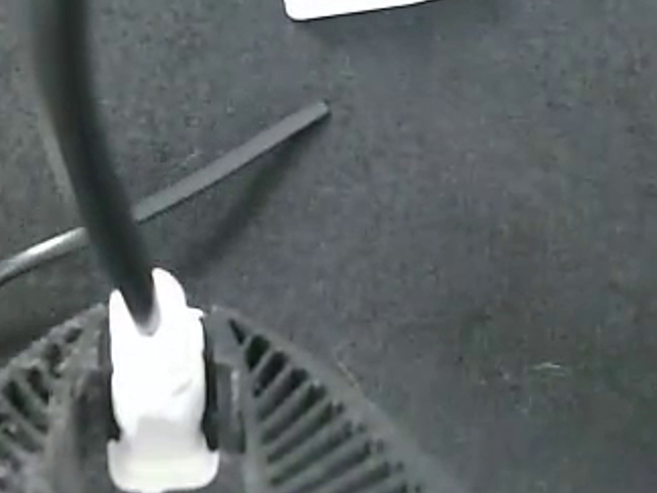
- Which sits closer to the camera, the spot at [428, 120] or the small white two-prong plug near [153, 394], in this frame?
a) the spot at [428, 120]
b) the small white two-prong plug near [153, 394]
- b
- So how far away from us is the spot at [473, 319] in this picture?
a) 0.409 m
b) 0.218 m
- b
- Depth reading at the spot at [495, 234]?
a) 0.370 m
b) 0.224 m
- b
